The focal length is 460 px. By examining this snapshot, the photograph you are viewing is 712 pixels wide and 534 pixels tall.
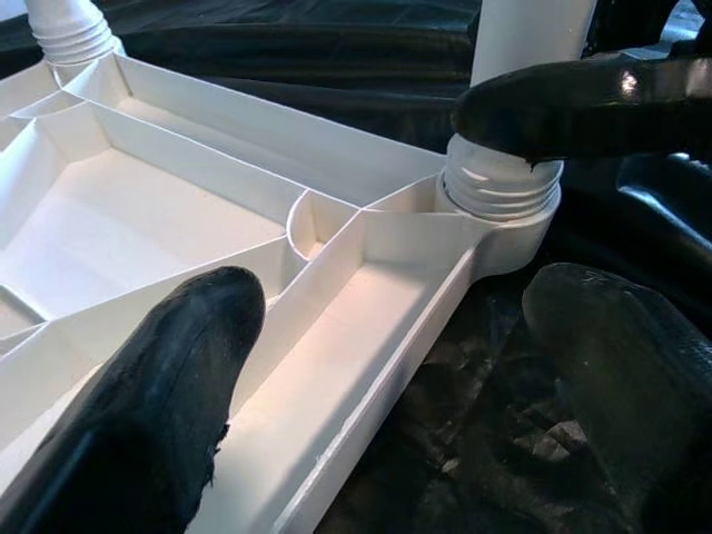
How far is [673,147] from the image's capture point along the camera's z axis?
0.113 metres

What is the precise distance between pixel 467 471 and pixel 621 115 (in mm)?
103

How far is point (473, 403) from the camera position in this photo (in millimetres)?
141

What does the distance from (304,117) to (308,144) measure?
0.042 ft

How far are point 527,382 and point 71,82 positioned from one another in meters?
0.287

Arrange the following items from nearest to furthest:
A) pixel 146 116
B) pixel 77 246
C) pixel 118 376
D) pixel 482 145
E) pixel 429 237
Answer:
1. pixel 118 376
2. pixel 482 145
3. pixel 429 237
4. pixel 77 246
5. pixel 146 116

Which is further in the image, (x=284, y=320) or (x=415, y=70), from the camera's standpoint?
(x=415, y=70)

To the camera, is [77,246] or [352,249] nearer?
[352,249]

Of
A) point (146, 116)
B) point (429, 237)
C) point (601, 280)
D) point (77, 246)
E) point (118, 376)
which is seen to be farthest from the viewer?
point (146, 116)

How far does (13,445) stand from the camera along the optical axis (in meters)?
0.133

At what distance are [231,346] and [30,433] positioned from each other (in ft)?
0.334

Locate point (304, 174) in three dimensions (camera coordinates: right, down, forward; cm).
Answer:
(-2.7, -4.7, 22.6)

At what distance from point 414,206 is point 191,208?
0.362 ft

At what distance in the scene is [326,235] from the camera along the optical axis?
0.184 meters

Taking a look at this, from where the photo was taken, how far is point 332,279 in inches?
6.43

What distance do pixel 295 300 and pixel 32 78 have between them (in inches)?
9.58

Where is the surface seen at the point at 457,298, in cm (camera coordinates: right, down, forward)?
(3.4, 1.1, 15.4)

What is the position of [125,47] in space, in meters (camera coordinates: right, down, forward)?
(-0.168, -0.159, 0.321)

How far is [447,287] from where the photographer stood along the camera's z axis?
0.446 ft

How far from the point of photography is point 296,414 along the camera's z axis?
0.139 meters

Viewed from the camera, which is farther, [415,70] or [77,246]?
[415,70]

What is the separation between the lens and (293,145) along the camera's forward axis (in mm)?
226

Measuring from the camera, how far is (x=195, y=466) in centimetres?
6.7
